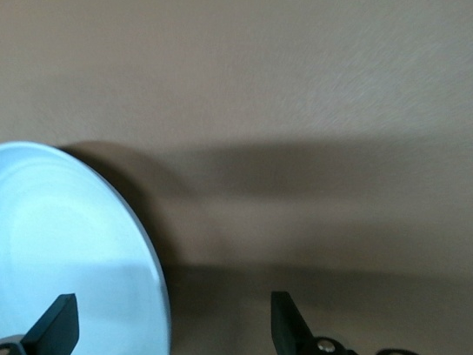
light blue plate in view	Yes
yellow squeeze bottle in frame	No
